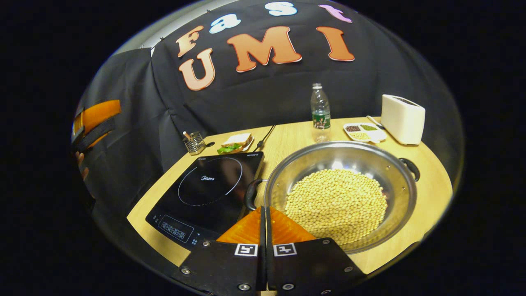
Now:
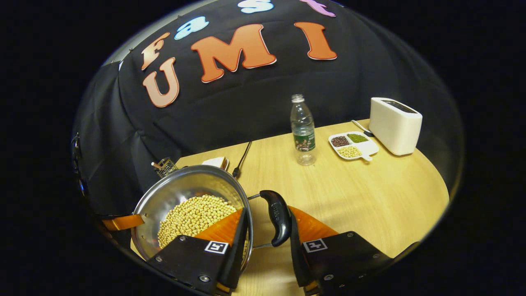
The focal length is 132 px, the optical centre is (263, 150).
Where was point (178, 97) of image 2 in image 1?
[213, 82]
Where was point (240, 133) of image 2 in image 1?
[264, 117]
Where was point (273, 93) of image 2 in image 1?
[298, 85]
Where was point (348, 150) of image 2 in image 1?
[359, 134]
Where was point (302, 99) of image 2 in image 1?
[321, 86]
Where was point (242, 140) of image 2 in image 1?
[266, 124]
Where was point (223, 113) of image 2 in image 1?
[252, 100]
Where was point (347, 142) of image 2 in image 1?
[359, 129]
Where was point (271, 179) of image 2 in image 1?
[290, 152]
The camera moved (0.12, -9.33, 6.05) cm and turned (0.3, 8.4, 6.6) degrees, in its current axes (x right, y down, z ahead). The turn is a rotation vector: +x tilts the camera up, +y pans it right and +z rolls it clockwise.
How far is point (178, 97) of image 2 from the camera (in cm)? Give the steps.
Same point in image 1: (213, 82)
Lens distortion: too large to triangulate
Depth ≈ 51.9 cm
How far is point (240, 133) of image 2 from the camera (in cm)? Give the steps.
Same point in image 1: (264, 117)
Lens distortion: too large to triangulate
Depth ≈ 66.3 cm
